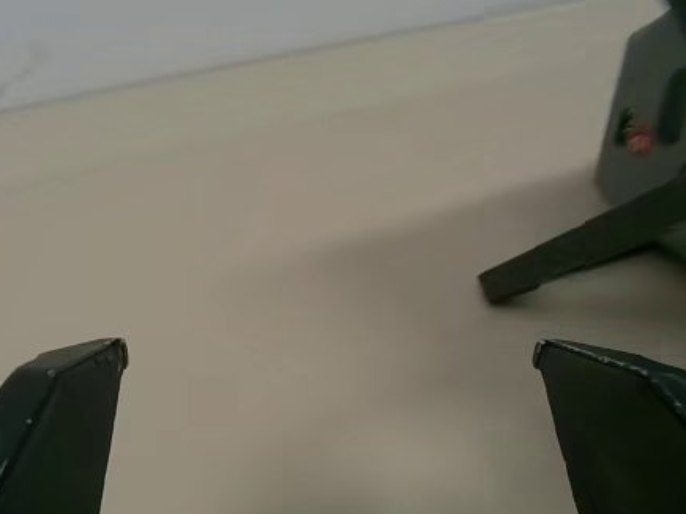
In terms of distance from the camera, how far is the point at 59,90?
448 mm

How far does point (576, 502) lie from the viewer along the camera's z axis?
0.307ft

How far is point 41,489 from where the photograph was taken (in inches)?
2.49

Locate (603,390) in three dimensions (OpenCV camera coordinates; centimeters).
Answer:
(3.6, 1.9, 8.7)

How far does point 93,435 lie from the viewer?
8.1 centimetres

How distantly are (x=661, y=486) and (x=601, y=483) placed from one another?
14 mm

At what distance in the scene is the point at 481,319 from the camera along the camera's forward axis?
0.239 metres

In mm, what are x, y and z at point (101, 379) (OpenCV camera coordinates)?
(-35, 18, 86)

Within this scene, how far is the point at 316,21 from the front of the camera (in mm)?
506

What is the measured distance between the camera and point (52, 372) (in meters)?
0.072

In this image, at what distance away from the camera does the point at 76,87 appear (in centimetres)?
45.1

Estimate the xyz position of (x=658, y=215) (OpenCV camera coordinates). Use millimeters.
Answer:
(79, -10, 164)

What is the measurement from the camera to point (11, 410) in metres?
0.065
